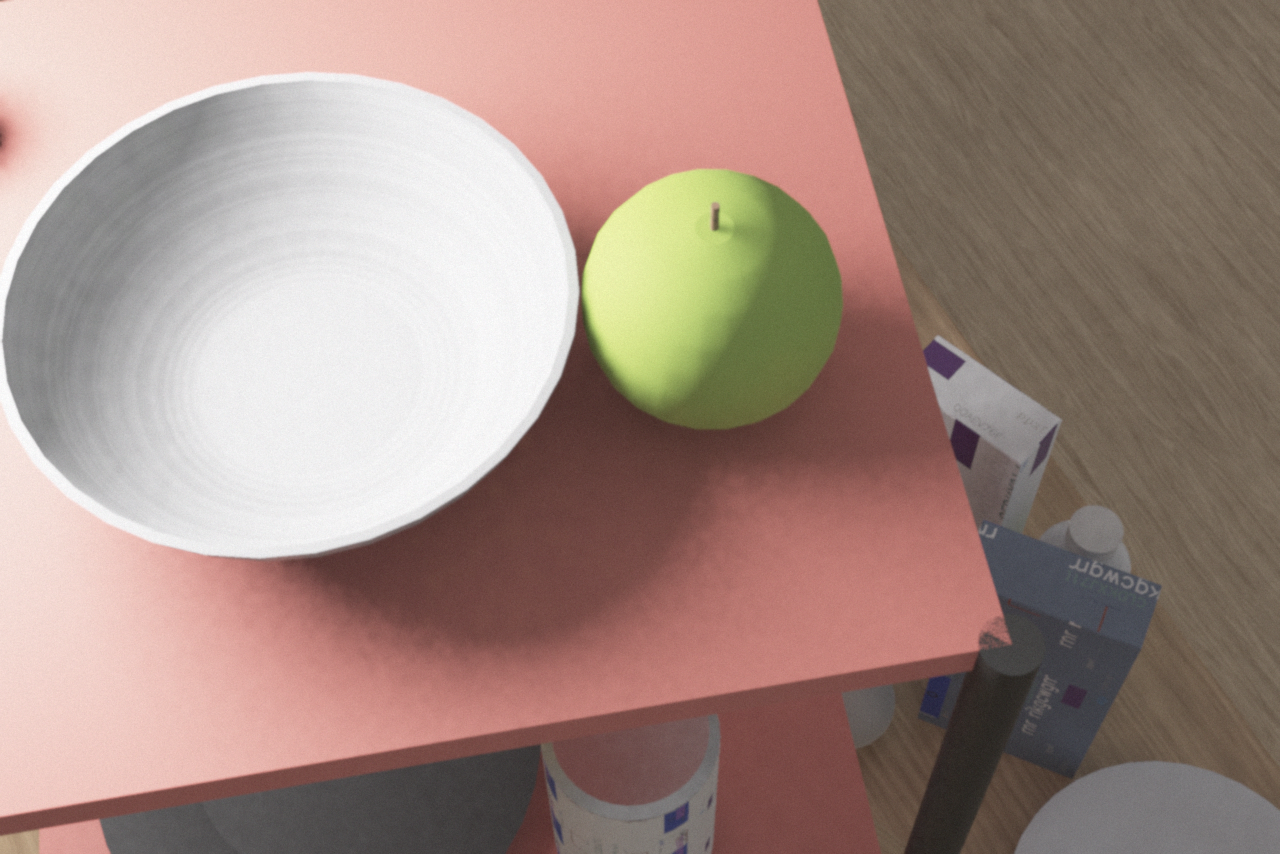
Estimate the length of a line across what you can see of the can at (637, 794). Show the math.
Actual size ≈ 6.5 cm
Edge pixels: (550, 808), (716, 783)
Size in pixels = √((716 − 550)² + (808 − 783)²) = 168 px
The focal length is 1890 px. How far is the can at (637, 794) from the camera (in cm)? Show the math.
Distance from the camera = focal length × actual size ÷ size in pixels = 1890 × 6.5 ÷ 168 = 73.1 cm
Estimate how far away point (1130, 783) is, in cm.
110.3
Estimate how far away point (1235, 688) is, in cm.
182.9
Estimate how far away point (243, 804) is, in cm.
80.2
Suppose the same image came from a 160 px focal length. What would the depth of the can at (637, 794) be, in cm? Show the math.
Distance from the camera = focal length × actual size ÷ size in pixels = 160 × 6.5 ÷ 168 = 6.2 cm
